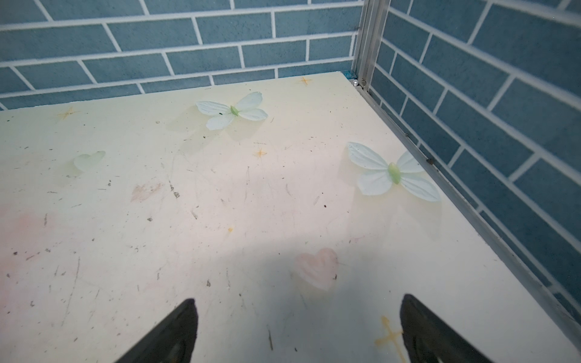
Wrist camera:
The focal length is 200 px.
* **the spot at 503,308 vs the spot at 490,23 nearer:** The spot at 503,308
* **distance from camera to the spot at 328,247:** 0.182 metres
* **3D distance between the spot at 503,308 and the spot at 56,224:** 0.395 metres
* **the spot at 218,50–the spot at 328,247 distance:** 0.360 metres
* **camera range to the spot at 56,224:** 0.198 metres
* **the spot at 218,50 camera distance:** 0.354 metres
